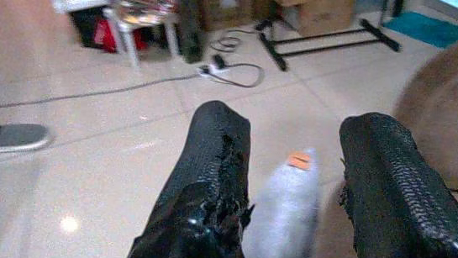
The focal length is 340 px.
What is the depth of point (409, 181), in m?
0.065
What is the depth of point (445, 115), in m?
0.597
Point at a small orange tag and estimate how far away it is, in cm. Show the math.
Pixel: (299, 160)
Edge pixels: (288, 156), (309, 163)
Size in pixels = sqrt((309 - 288)^2 + (163 - 156)^2) = 22 px
True size ≈ 4.8 cm
Depth = focal length * true size / size in pixels = 340 * 4.8 / 22 = 74.2 cm
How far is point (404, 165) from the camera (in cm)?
6.9
